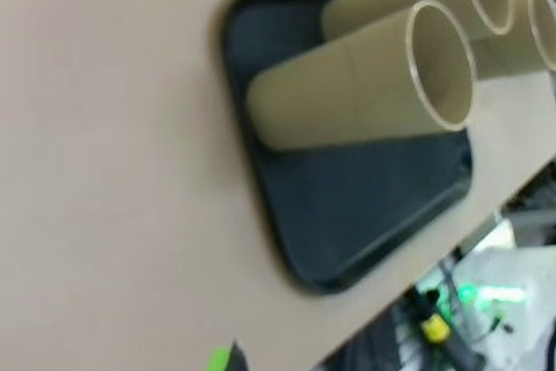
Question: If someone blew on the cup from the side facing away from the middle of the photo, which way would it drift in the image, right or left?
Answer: left

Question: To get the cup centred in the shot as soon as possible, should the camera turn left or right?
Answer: right

